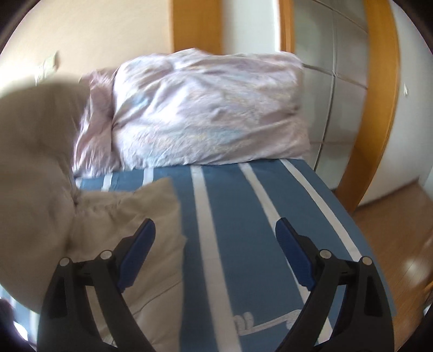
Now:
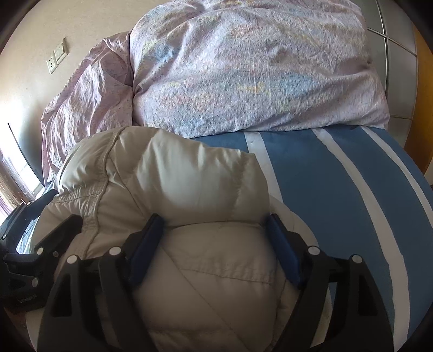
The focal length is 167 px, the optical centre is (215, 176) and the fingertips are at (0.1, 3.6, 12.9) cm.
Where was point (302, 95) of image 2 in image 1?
[230, 142]
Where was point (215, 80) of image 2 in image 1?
[174, 130]
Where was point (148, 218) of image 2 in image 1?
[140, 223]
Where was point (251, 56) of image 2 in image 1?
[199, 116]
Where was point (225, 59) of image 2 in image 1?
[182, 116]
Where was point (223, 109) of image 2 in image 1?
[178, 149]
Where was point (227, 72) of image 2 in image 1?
[182, 125]
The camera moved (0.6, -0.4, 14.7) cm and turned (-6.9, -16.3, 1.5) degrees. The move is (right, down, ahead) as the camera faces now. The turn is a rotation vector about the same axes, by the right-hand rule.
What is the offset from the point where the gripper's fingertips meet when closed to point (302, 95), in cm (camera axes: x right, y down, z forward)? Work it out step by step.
In image 1: (230, 142)
Lens distortion: too large to triangulate
Depth ≈ 21.6 cm
Right of the camera ≈ 13.8 cm
Down from the camera ≈ -13.0 cm
Offset = (right, down, depth) - fingertips = (13.8, -13.0, 21.6) - (0.1, 3.6, 12.9) = (13.7, -16.6, 8.7) cm
Between the fingers? no
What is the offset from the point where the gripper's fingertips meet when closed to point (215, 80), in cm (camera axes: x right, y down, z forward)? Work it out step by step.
In image 1: (174, 130)
Lens distortion: too large to triangulate
Depth ≈ 23.7 cm
Right of the camera ≈ 0.0 cm
Down from the camera ≈ -15.5 cm
Offset = (right, down, depth) - fingertips = (0.0, -15.5, 23.7) - (0.1, 3.6, 12.9) = (-0.1, -19.1, 10.8) cm
Between the fingers? no
